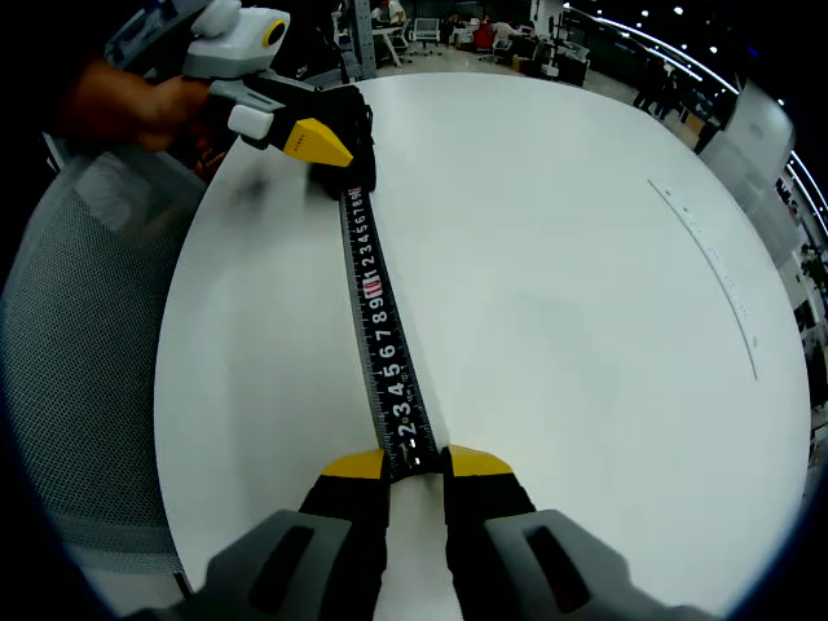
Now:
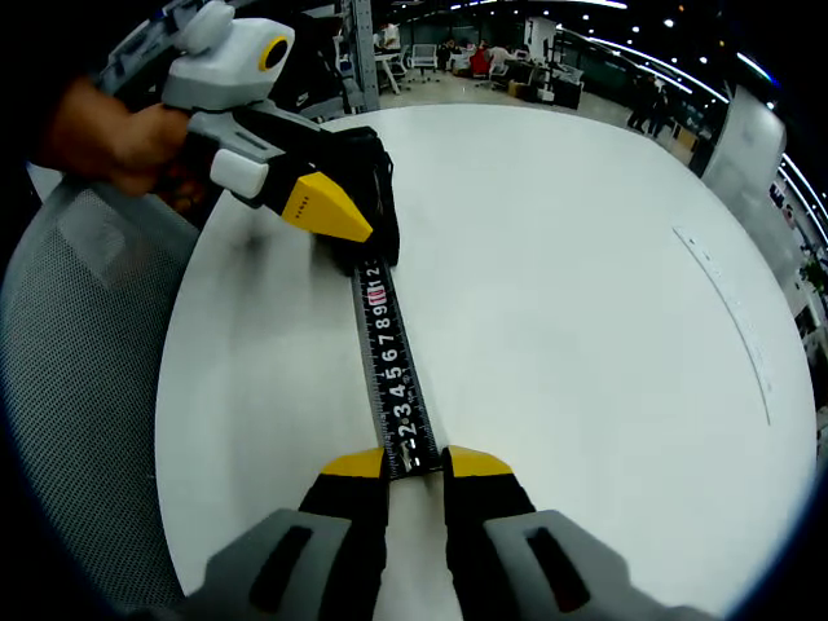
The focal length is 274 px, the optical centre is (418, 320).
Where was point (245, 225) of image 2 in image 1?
[249, 173]
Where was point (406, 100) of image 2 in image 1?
[407, 72]
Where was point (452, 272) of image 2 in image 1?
[421, 198]
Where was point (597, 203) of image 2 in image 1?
[568, 155]
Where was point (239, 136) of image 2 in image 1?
[250, 95]
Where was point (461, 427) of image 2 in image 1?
[418, 311]
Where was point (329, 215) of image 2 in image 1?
[320, 147]
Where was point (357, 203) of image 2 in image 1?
[341, 139]
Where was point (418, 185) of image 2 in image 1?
[401, 137]
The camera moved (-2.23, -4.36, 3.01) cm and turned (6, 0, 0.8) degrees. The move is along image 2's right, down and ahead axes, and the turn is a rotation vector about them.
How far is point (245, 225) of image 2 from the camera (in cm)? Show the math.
Match in image 1: (249, 173)
Lens distortion: too large to triangulate
Depth by eye ≈ 23.6 cm
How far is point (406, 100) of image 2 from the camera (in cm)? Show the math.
Match in image 1: (407, 72)
Lens distortion: too large to triangulate
Depth by eye ≈ 263.1 cm
